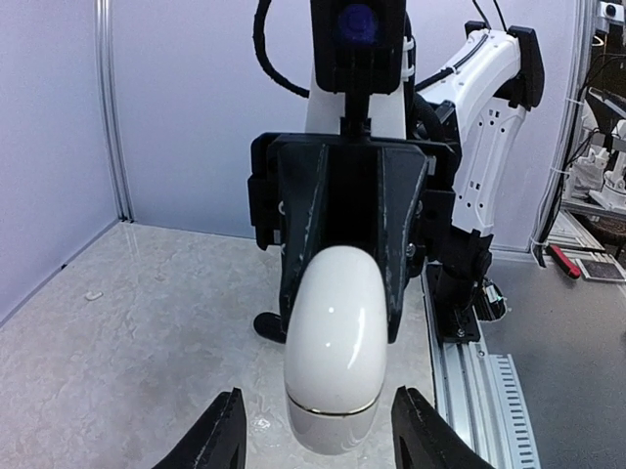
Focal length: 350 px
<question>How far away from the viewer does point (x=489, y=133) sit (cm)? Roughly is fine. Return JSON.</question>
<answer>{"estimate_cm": 40}</answer>
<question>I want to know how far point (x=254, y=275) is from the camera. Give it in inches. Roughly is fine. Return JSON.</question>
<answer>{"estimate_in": 24}</answer>
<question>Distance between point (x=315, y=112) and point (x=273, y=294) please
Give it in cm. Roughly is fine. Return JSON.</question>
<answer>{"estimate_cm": 44}</answer>
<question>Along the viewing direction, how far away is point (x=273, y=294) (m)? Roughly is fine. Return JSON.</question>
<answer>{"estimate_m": 0.57}</answer>
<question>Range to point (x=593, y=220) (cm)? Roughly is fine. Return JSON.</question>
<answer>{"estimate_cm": 95}</answer>
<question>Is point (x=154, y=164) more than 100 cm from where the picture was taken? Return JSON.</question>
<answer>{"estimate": false}</answer>
